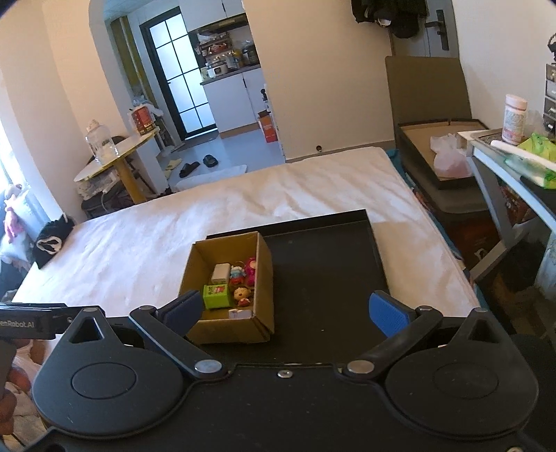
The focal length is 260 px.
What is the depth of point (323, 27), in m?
1.334
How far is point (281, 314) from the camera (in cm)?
48.8
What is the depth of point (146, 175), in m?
1.948
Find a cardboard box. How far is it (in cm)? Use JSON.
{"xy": [215, 328], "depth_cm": 40.7}
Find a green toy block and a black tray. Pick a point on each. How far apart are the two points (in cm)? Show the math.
Green toy block: at (217, 297), depth ≈ 49.2 cm
Black tray: at (327, 264), depth ≈ 55.7 cm
Difference in the image plane ≈ 23.4 cm
Depth difference = 55.7 − 49.2 = 6.5 cm
Total distance = √(difference in the image plane² + depth difference²) = √(23.4² + 6.5²) = 24.3 cm
